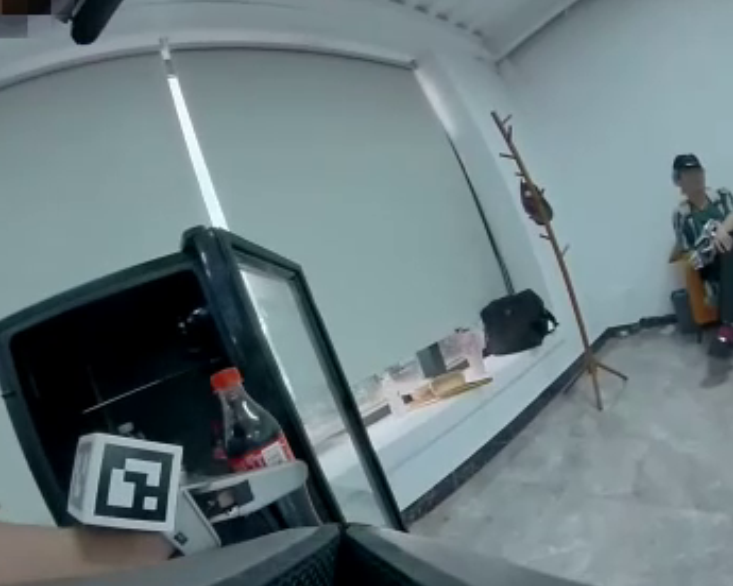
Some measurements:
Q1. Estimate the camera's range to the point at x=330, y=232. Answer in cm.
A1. Roughly 151.9 centimeters from the viewpoint.

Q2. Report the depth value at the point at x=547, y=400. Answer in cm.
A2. I'd say 173.7 centimeters.

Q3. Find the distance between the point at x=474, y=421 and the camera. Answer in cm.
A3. About 137.8 centimeters.

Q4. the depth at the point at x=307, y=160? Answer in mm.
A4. About 1573 millimeters.

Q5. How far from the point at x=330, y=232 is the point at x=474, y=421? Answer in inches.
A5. I'd say 43.7 inches.

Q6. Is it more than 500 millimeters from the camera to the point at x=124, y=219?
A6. Yes

